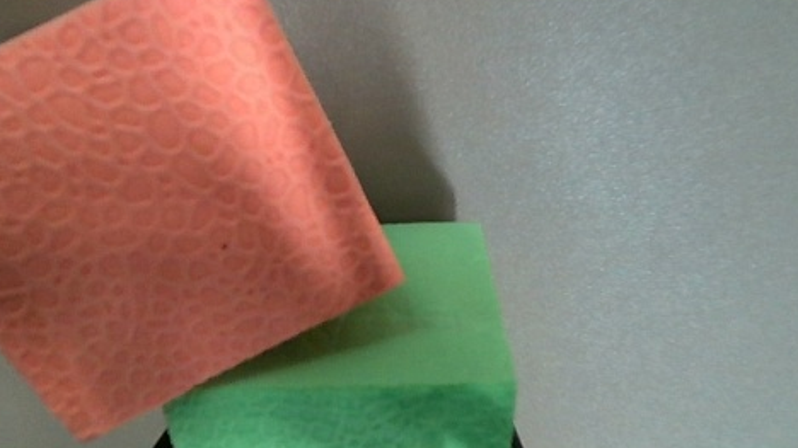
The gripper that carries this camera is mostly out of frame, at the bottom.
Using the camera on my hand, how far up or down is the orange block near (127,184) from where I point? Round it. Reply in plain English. Looking through the wrist camera, the vertical separation between the gripper's forward line and the orange block near (127,184) is 7 cm up.
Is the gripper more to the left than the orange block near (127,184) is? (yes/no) no
